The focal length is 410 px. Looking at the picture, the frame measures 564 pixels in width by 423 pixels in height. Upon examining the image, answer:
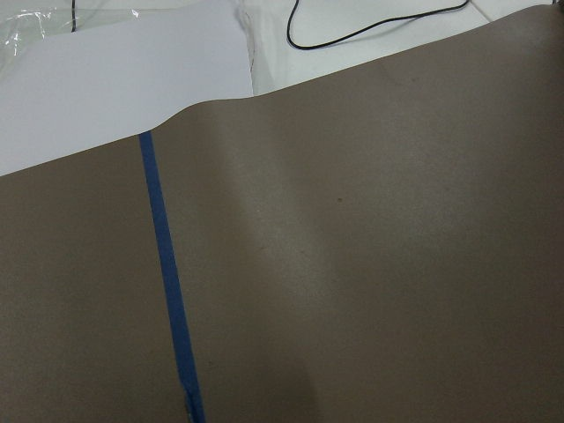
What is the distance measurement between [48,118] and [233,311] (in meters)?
0.387

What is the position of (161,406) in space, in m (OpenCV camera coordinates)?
(-0.066, 0.106, 0.225)

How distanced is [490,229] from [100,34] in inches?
21.38

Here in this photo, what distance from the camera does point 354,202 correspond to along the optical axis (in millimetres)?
275

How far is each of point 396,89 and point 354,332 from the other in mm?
193

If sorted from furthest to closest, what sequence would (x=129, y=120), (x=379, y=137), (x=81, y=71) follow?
(x=81, y=71)
(x=129, y=120)
(x=379, y=137)

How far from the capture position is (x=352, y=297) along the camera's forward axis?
244 mm

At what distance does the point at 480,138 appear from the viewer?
290 mm

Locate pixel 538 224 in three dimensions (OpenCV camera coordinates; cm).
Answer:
(15.8, 0.6, 25.3)

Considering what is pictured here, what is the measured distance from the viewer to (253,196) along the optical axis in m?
0.285

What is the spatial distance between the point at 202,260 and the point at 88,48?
1.400 feet

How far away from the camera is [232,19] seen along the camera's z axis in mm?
528

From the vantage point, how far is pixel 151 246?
27.5 cm

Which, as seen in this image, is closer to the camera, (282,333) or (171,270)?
(282,333)

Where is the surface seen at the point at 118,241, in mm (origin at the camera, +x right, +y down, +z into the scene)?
(-112, 19, 280)

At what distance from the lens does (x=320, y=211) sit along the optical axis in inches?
10.82

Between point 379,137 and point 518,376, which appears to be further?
point 379,137

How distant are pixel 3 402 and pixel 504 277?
11.82 inches

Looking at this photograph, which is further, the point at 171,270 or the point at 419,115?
the point at 419,115

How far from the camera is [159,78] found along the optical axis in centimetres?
49.4

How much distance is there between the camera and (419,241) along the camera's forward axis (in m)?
0.257

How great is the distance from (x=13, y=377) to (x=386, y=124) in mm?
295

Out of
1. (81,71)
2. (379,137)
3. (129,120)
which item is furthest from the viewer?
(81,71)
